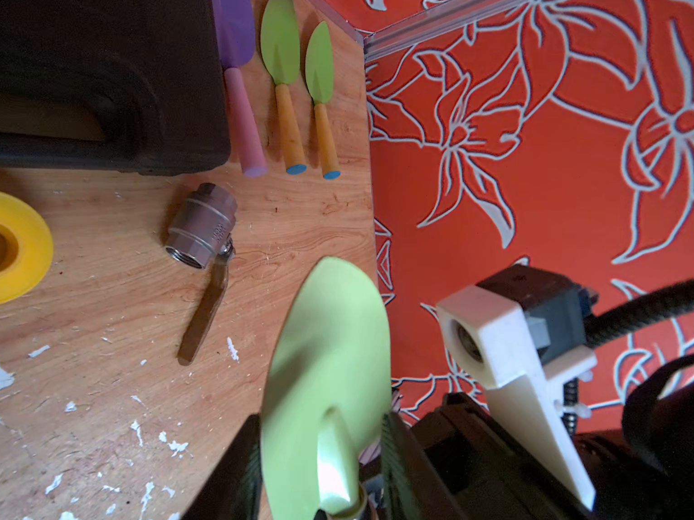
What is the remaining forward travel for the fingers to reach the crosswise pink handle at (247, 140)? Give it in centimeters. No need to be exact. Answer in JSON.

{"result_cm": 26}

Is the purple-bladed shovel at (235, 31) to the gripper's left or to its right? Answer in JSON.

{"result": "left"}

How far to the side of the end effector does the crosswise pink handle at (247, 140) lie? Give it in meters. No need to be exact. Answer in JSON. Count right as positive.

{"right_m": -0.07}

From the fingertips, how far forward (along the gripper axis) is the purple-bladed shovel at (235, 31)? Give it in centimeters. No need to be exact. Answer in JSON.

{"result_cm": 32}

